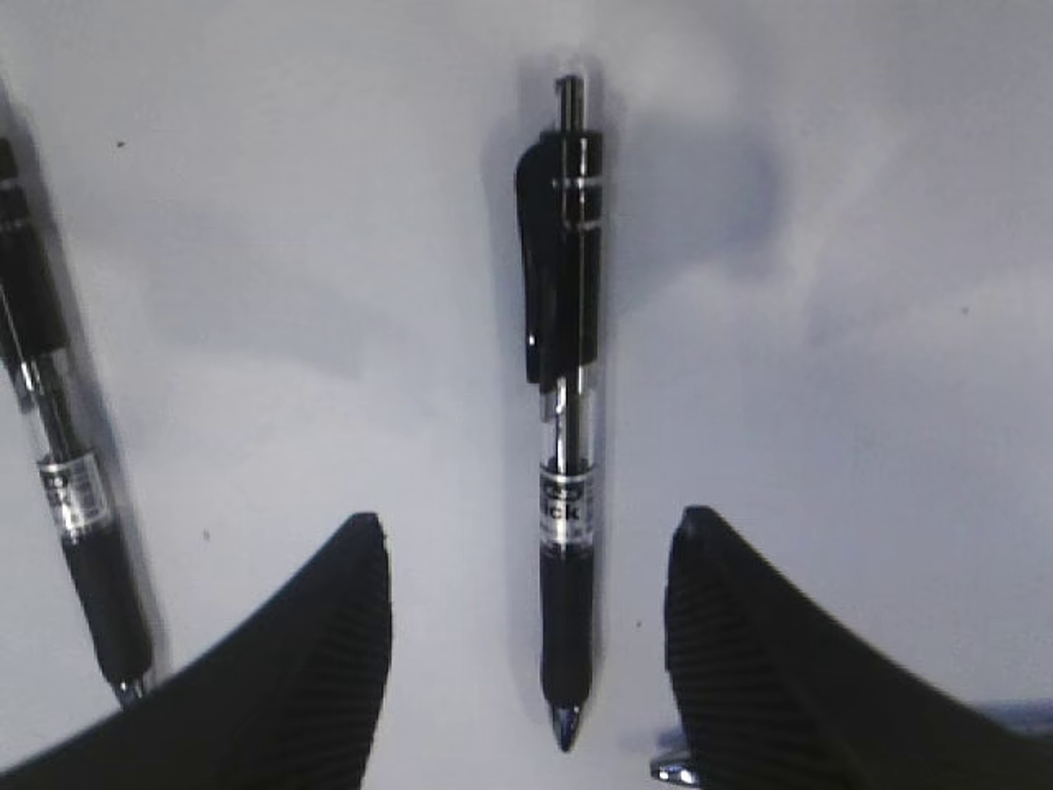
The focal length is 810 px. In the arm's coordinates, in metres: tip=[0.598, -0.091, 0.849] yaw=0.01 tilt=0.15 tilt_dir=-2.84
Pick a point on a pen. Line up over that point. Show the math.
Pen: pixel (556, 173)
Where the gripper would land: (546, 401)
Error right in the picture ≈ 0.000 m
Error up in the picture ≈ 0.043 m
Picture right, in the arm's axes = (cos(yaw), sin(yaw)) = (cos(0.01), sin(0.01)) = (1.000, 0.010)
Picture up, in the arm's axes = (-sin(yaw), cos(yaw)) = (-0.010, 1.000)
Move = error right · picture right + error up · picture up = 0.000 · (1.000, 0.010) + 0.043 · (-0.010, 1.000) = (0.000, 0.043) m
New position = tip + move = (0.598, -0.091) + (0.000, 0.043) = (0.598, -0.048) m
Length of the move = √(0.000² + 0.043²) = 0.043 m
Lined up already (within 0.02 m)? 0.043 ≥ 0.02, so no
